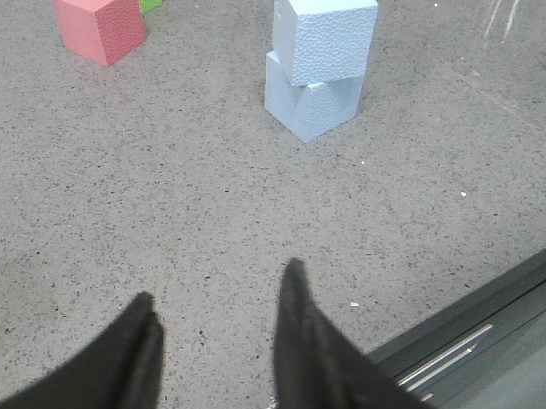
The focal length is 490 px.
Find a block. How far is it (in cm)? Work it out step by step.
Pixel: (102, 30)
Edges: (62, 33), (144, 33)
Size in the image = 144 − 62 = 82 px
Actual size ≈ 8.3 cm
Distance = focal length × actual size ÷ size in the image = 490 × 8.3 ÷ 82 = 49.6 cm
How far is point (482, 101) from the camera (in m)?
0.458
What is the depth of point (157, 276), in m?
0.351
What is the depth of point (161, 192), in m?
0.401
